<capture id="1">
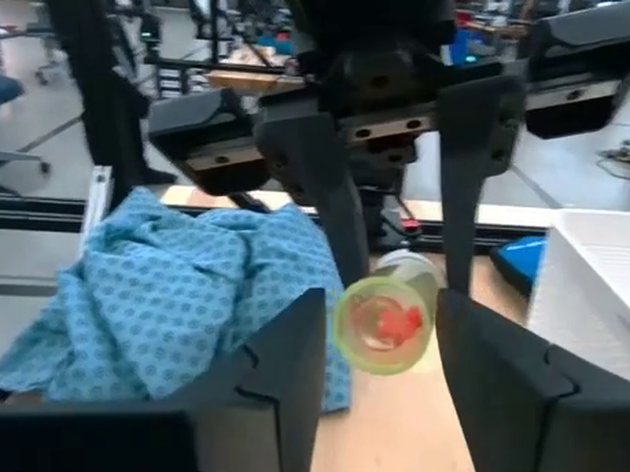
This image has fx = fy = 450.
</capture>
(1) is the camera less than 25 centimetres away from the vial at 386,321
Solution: yes
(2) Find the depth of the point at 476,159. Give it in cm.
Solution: 16.0
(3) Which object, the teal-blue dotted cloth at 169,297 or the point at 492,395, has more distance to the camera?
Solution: teal-blue dotted cloth at 169,297
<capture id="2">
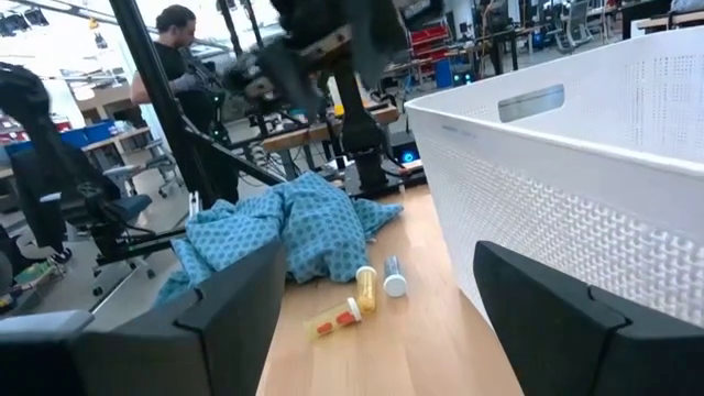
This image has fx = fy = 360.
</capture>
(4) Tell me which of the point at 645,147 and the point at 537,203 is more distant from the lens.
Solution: point at 645,147
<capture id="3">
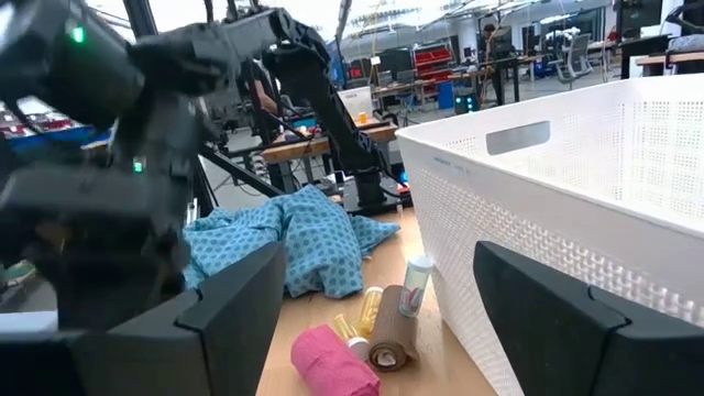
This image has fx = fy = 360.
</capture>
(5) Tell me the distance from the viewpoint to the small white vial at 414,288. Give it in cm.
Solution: 34.7
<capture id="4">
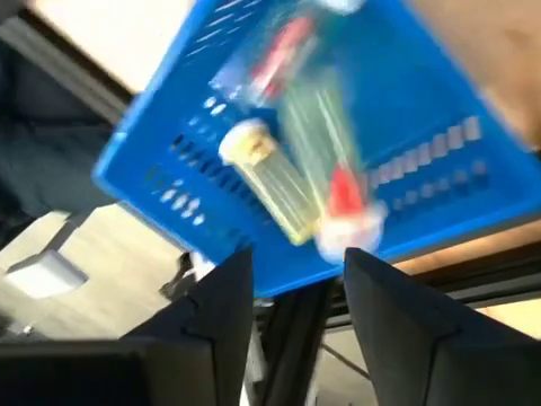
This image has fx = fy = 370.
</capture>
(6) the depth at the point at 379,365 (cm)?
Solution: 8.2
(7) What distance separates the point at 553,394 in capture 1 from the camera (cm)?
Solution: 5.8
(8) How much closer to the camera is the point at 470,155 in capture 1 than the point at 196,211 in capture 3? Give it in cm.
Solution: 57.4
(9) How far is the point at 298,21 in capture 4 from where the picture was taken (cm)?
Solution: 13.3
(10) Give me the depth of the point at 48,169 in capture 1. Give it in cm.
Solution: 285.6
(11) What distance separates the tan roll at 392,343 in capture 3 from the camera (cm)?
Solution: 33.5
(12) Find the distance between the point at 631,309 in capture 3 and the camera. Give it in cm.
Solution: 6.5
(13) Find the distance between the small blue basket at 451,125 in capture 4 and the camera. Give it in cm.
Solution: 15.6
